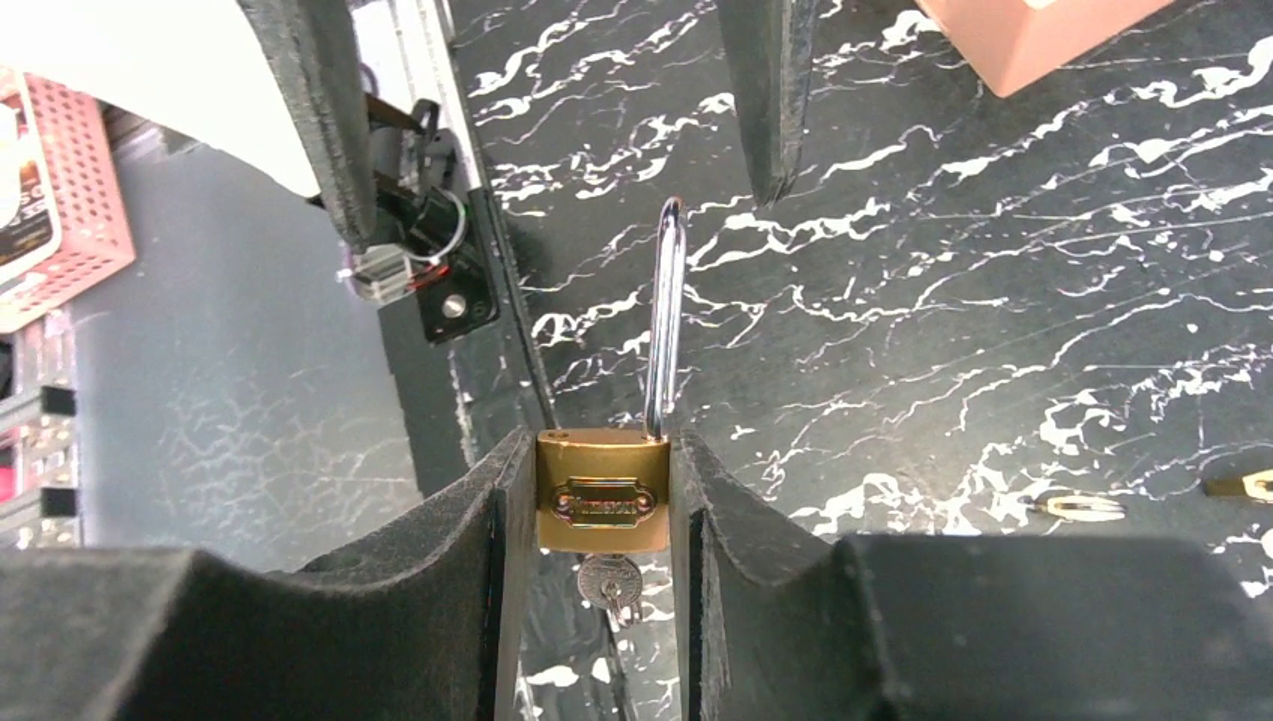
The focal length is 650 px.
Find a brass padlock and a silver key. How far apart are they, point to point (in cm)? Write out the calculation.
Brass padlock: pixel (602, 466), depth ≈ 14.2 cm
Silver key: pixel (611, 585), depth ≈ 15.4 cm
Offset in the image plane ≈ 3.0 cm
Depth offset = 15.4 - 14.2 = 1.2 cm
Distance = sqrt(offset in the image plane^2 + depth offset^2) = sqrt(3.0^2 + 1.2^2) = 3.2 cm
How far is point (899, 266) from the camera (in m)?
0.45
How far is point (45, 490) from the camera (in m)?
0.63
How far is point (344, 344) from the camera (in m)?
0.58
